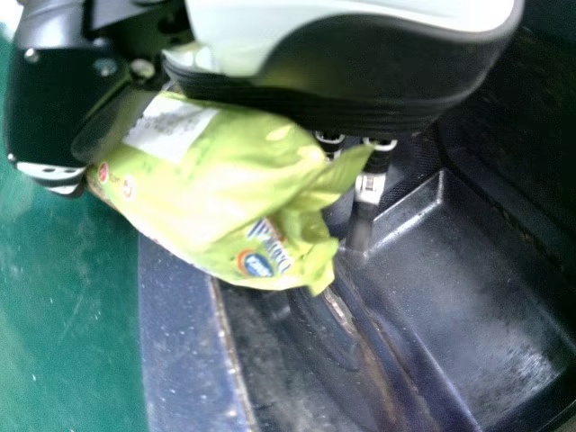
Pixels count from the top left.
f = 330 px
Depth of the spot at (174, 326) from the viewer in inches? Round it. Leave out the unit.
3

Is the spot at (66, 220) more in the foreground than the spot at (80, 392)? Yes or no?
No.

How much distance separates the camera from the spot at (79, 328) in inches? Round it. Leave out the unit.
3

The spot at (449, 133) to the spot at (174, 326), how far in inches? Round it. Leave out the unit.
14

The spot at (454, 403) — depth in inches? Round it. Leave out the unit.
11

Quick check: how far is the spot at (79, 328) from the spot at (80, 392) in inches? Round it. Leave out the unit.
1

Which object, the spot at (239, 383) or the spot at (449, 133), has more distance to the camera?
spot at (449, 133)

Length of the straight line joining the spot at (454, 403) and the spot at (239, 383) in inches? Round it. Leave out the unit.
12

